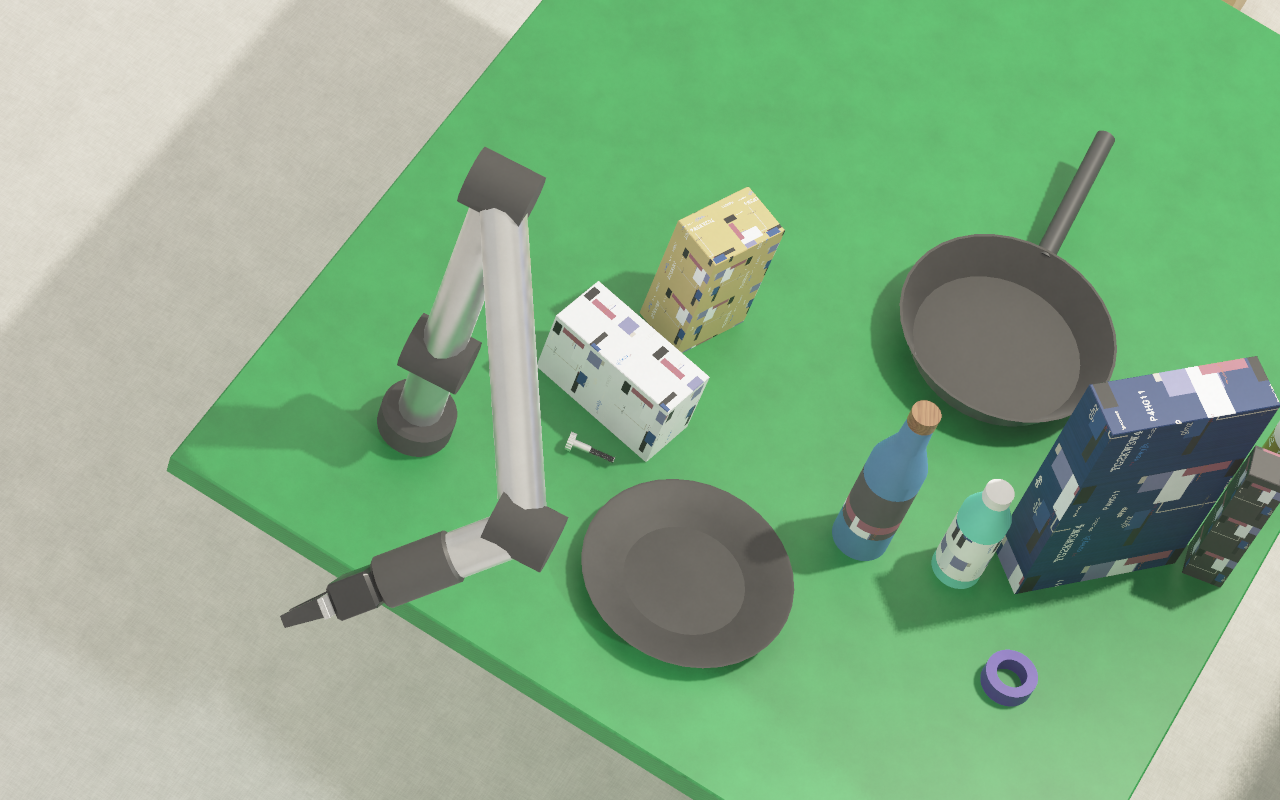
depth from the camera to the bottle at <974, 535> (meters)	4.00
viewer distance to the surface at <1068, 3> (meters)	4.56
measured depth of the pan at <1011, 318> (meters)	4.28
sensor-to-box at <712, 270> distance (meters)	4.03
